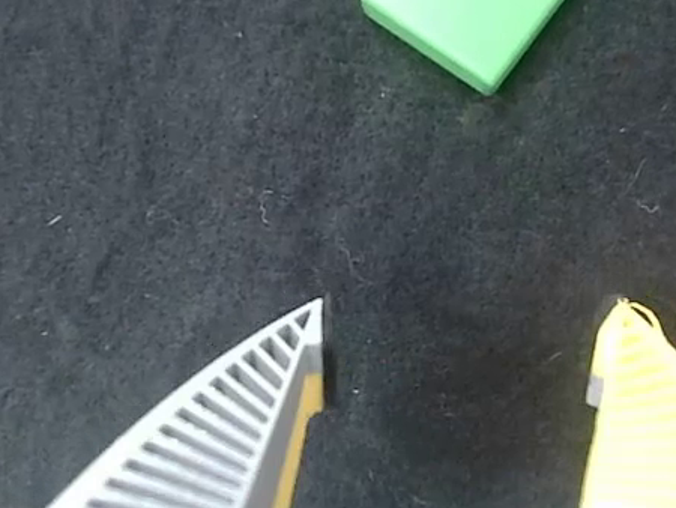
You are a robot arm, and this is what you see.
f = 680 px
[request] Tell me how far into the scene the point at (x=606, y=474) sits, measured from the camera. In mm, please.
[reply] Estimated at 87 millimetres.
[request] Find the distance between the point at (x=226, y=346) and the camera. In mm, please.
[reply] It's about 152 millimetres away.
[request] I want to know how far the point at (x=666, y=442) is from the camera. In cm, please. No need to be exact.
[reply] Roughly 9 centimetres from the viewpoint.
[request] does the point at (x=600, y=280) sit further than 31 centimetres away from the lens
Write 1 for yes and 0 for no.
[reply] 0
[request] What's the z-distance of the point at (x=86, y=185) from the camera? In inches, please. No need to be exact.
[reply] It's 6 inches away.
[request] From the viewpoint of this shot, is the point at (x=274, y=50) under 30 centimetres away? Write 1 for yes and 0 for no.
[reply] 1
